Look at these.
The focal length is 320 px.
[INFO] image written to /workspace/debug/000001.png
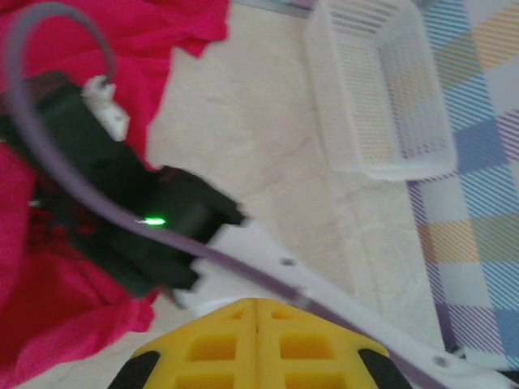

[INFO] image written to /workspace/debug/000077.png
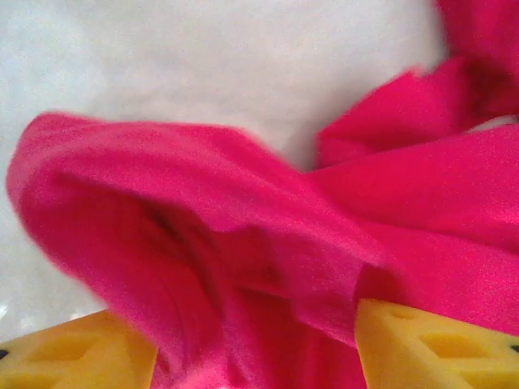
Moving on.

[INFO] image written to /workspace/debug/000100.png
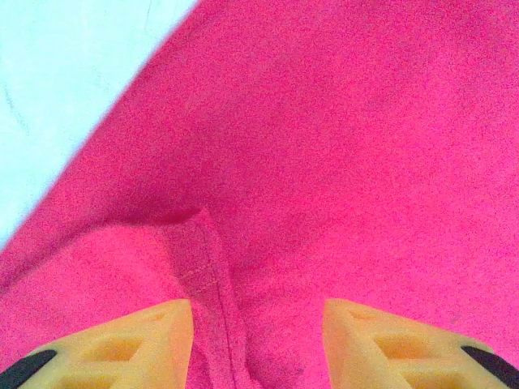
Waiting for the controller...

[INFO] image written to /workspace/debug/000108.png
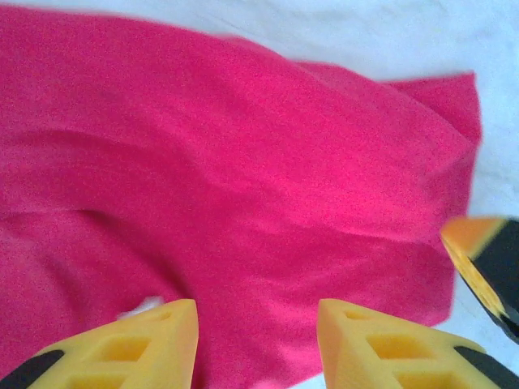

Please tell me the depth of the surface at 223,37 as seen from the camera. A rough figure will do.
6 inches

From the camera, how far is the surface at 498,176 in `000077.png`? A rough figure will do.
5 inches

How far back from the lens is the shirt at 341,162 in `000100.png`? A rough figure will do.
5 inches

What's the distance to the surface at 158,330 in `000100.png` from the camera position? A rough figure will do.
3 inches

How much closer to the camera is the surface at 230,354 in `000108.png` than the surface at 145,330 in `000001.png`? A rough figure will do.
6 inches

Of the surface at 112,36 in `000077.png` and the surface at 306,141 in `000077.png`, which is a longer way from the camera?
the surface at 306,141 in `000077.png`

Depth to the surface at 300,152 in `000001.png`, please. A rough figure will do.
22 inches

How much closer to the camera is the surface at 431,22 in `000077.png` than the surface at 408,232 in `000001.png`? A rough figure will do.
18 inches

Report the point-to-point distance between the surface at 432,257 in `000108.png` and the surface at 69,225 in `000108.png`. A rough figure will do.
11 inches

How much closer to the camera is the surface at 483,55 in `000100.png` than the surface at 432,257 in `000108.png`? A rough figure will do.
6 inches

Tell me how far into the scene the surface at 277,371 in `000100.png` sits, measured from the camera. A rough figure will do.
6 inches

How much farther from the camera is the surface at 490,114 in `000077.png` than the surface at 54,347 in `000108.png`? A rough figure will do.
5 inches

